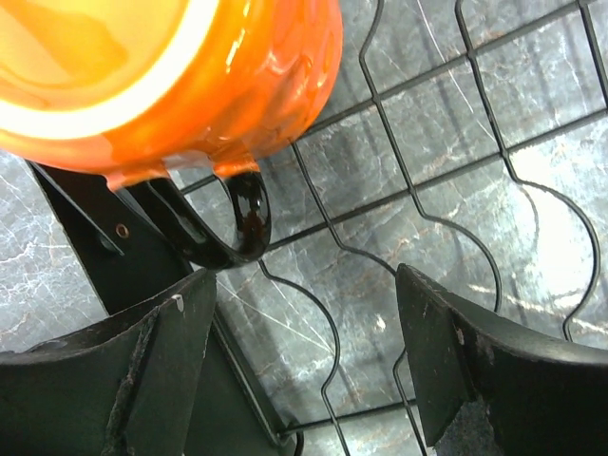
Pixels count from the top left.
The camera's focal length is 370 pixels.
* **the black handle seen at 242,214 z-depth:** 12.9cm
* **lens-to-orange mug seen at 180,76 distance:** 6.2cm
* **the point at 500,440 or the point at 476,63 nearer camera:** The point at 500,440
* **distance from camera to the point at 177,311:** 10.8cm
* **deeper of the point at 540,54 and the point at 142,176:** The point at 540,54
